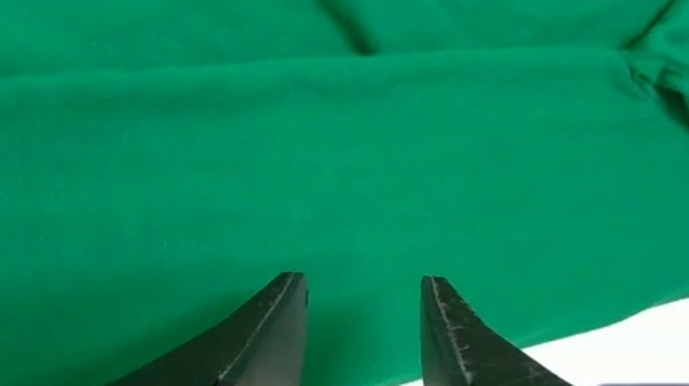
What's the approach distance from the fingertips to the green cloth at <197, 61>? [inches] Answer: 2
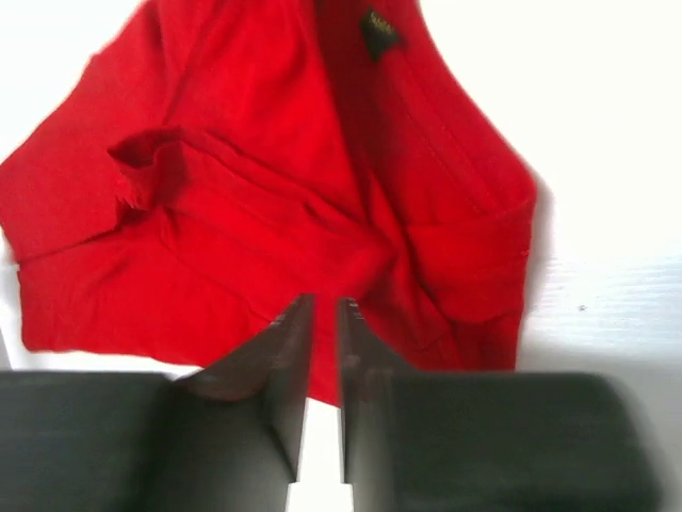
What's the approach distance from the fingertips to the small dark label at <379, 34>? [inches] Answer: 3
